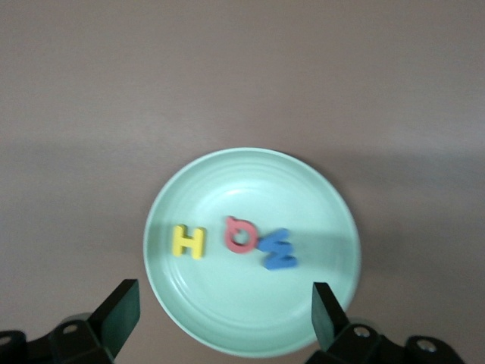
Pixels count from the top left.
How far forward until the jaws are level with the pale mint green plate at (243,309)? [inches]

5.1 in

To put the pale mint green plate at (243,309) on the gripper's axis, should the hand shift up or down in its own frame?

down

